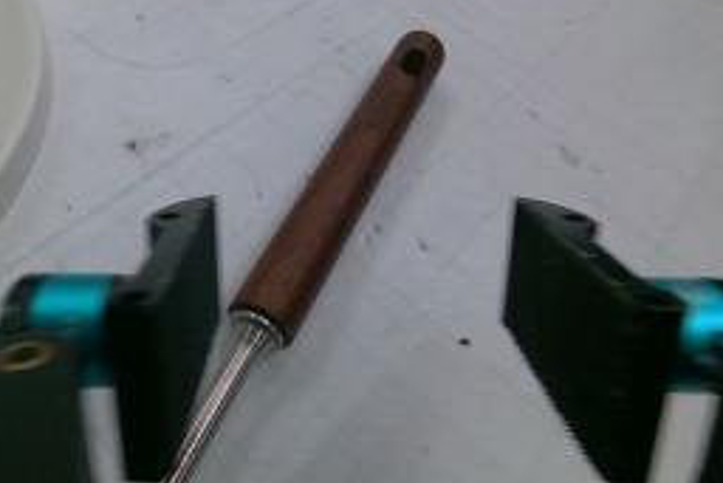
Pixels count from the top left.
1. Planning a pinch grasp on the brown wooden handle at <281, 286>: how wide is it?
1.6 centimeters
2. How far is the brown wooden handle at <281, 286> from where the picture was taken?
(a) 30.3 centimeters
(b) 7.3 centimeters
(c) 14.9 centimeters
c
